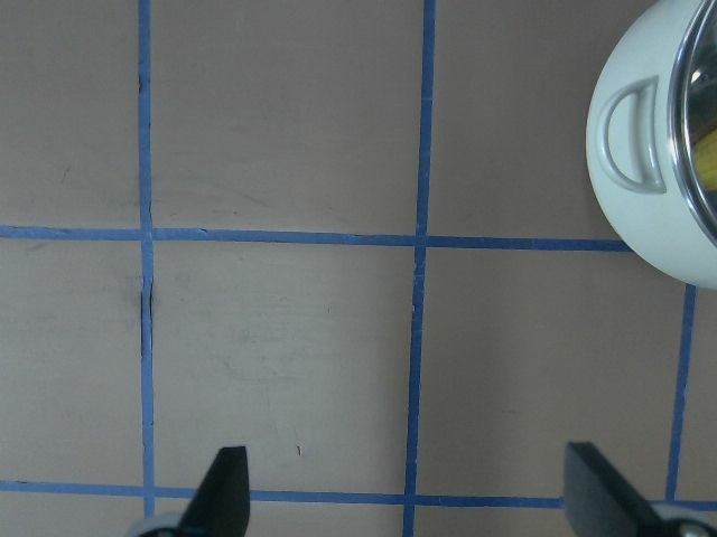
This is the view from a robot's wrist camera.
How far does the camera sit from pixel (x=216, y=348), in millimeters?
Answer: 457
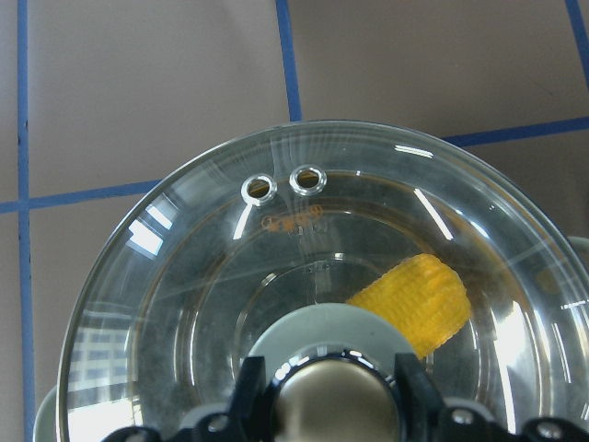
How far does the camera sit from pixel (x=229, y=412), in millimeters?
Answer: 116
